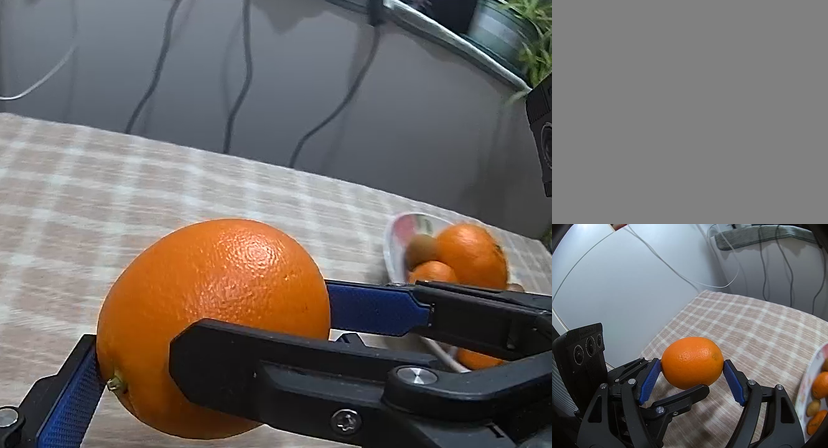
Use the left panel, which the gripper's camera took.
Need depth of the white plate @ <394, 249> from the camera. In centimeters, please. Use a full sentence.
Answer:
From where the picture was taken, the white plate @ <394, 249> is about 27.4 centimeters away.
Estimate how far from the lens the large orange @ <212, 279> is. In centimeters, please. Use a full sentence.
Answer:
Looking through the camera, the large orange @ <212, 279> is about 9.3 centimeters away.
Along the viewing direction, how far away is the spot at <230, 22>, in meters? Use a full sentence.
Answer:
The z-distance from the camera to the spot at <230, 22> is 0.418 meters.
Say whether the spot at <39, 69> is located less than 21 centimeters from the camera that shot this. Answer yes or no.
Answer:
no
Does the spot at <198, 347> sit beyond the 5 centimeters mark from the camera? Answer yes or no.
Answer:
yes
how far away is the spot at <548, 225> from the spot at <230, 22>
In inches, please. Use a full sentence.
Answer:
The vector from the spot at <230, 22> to the spot at <548, 225> has a length of 35.0 inches.
